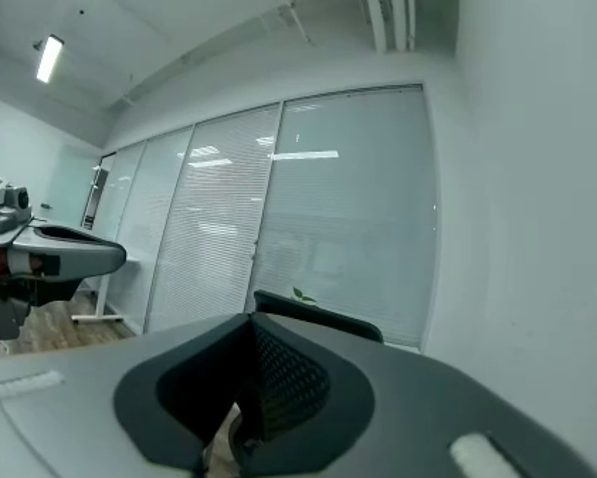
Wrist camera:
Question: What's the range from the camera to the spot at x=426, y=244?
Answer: Somewhere near 122.9 centimetres.

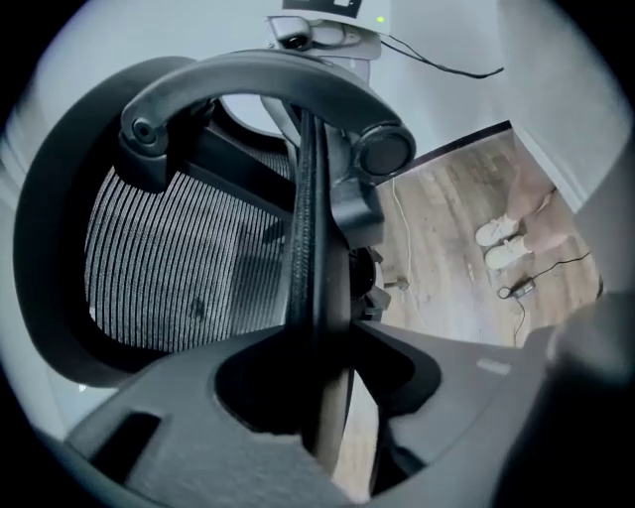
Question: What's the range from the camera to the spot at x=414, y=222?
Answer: Somewhere near 94.3 centimetres.

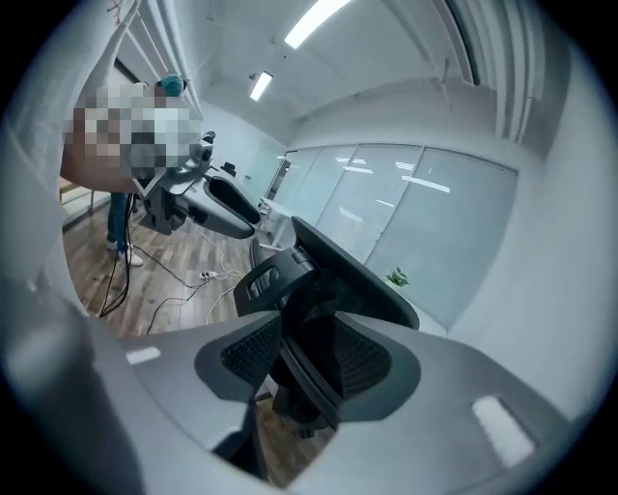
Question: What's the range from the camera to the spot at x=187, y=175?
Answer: Somewhere near 13.4 centimetres.

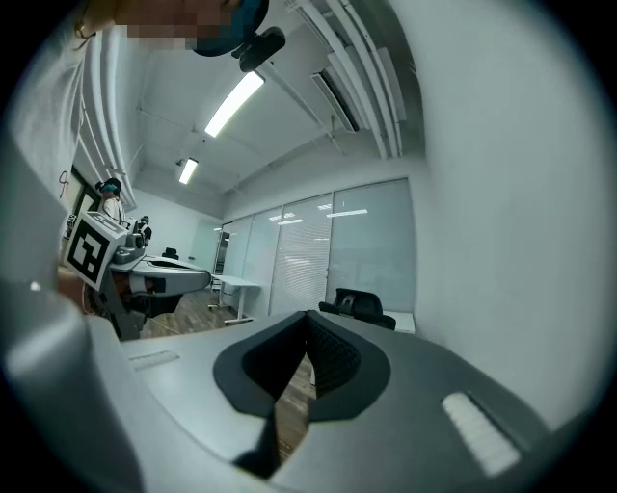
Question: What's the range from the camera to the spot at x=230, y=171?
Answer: Somewhere near 360.7 centimetres.

